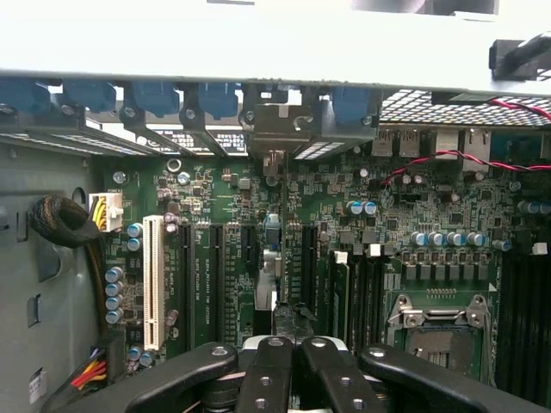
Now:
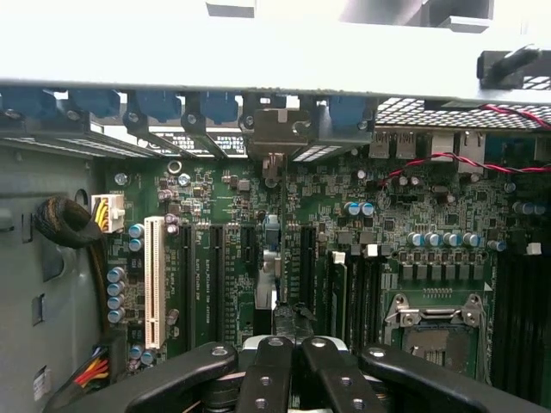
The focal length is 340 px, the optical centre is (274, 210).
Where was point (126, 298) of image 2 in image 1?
[124, 299]
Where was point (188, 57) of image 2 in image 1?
[186, 46]
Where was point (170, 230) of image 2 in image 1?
[169, 229]
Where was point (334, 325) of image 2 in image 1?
[336, 326]
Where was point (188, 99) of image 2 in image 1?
[187, 93]
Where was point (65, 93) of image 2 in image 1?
[60, 87]
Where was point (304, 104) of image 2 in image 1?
[306, 99]
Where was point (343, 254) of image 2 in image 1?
[345, 254]
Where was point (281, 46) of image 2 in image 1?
[283, 34]
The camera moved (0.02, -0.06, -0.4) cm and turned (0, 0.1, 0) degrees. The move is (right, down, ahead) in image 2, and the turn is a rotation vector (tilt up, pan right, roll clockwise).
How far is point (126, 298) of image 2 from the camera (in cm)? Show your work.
Same point in image 1: (124, 299)
Lens distortion: small
Corrected for the turn = (124, 299) rotated by (0, -0.1, 0) degrees = (123, 299)
Disparity in x = 123 − 126 = -3 px, too small to triangulate
Depth ≈ 23.0 cm
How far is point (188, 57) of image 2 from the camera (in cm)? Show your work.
Same point in image 1: (186, 46)
Lens distortion: small
Corrected for the turn = (186, 46) rotated by (0, -0.1, 0) degrees = (185, 46)
Disparity in y = 46 − 57 = -11 px
Pixels from centre = 46 − 210 = -164 px
Depth = (focal length × move down − pixels from centre × move ahead) / disparity = (340 × (-0.06) − (-164) × (-0.4)) / (-11) = (-20.4 − 65.6) / (-11) = -86 / (-11) = 7.8 cm
